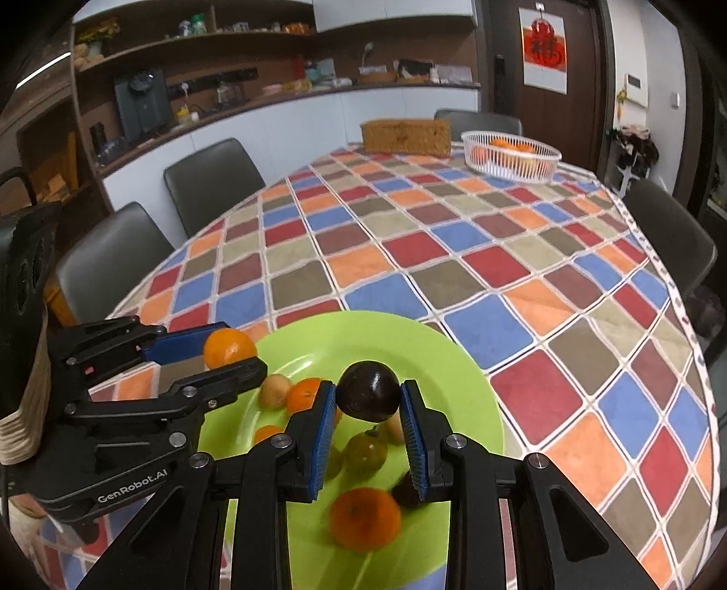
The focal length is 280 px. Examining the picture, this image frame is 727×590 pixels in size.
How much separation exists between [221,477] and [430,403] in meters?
0.157

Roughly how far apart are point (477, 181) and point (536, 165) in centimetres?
17.0

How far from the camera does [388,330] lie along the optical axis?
233 millimetres

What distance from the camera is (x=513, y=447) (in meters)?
0.165

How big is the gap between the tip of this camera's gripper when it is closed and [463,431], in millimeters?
84

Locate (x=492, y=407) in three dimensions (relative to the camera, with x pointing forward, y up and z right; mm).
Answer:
(170, -64, 84)

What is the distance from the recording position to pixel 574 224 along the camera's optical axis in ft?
1.234

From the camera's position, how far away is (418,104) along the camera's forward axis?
1.361 metres

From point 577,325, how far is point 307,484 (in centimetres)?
28.9

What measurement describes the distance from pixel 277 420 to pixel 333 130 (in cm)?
180.8

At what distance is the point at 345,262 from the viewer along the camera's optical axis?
0.340m

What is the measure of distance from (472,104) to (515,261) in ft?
5.164

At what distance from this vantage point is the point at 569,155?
145.4 centimetres

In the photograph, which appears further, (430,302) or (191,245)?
(191,245)

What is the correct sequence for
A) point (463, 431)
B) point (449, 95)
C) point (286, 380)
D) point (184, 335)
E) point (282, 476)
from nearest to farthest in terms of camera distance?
point (282, 476), point (184, 335), point (463, 431), point (286, 380), point (449, 95)

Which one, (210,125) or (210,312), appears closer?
(210,312)

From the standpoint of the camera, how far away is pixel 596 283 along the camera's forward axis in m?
0.270

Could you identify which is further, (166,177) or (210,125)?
(210,125)

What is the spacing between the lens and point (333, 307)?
11.20 inches

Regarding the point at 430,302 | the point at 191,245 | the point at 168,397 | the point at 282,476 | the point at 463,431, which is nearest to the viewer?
the point at 282,476

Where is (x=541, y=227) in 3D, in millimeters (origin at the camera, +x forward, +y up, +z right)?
(368, 136, 275)

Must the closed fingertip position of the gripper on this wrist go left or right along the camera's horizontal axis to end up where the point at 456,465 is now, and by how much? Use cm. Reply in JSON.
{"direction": "right", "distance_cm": 2.4}

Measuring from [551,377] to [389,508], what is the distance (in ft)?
0.563

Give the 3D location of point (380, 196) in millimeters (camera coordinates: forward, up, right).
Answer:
(482, 214, 23)

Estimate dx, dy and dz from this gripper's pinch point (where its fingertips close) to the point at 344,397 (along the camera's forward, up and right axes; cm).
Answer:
(-1.6, 0.1, -1.1)

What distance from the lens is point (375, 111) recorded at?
4.855ft

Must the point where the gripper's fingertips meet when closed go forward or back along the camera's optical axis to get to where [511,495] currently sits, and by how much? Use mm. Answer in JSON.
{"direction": "back", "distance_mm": 68}
